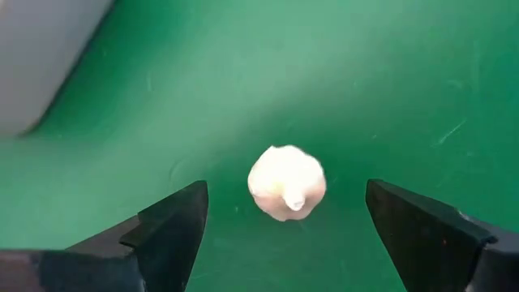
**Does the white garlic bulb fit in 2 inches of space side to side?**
Yes

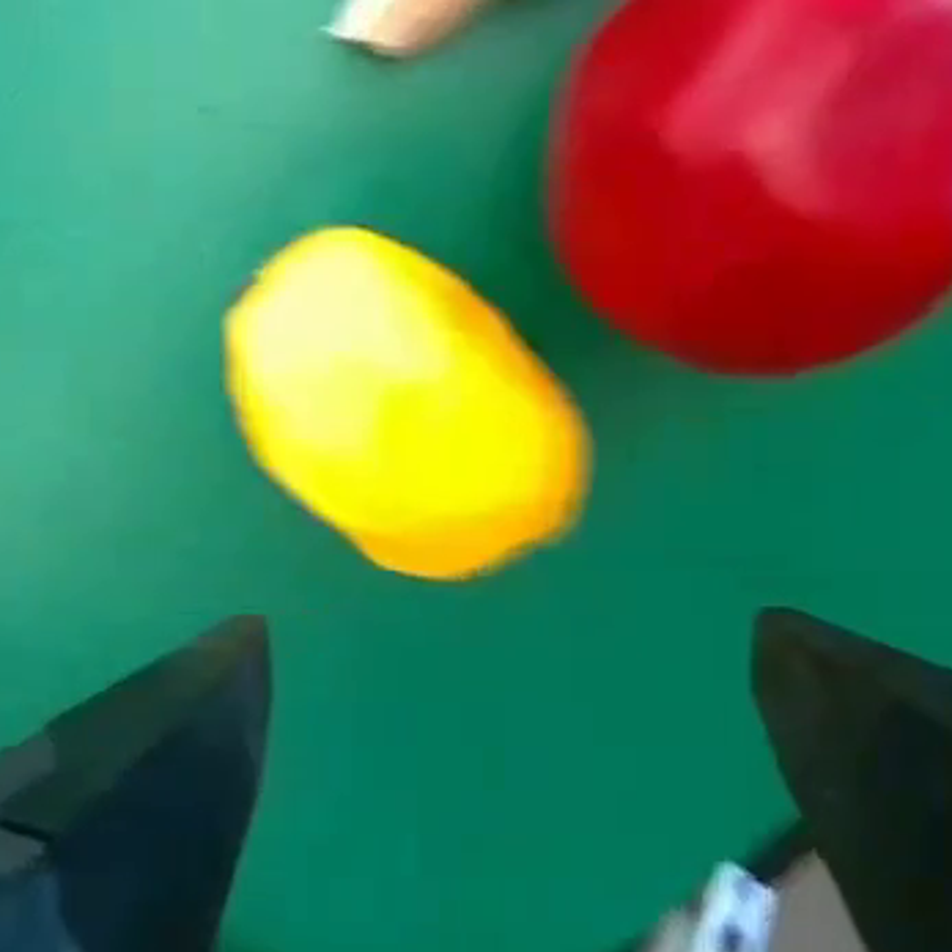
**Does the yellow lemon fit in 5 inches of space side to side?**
Yes

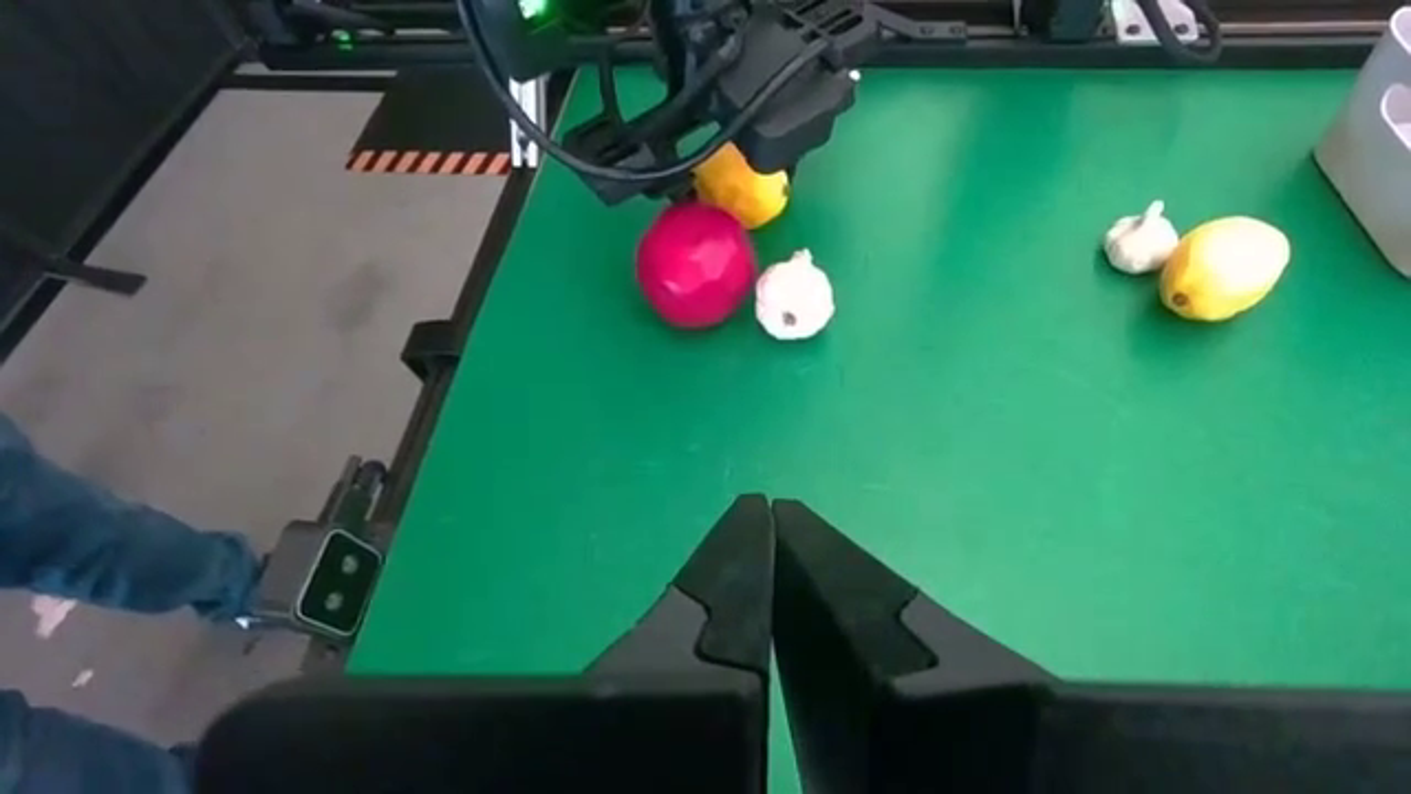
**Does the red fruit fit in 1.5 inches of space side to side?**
No

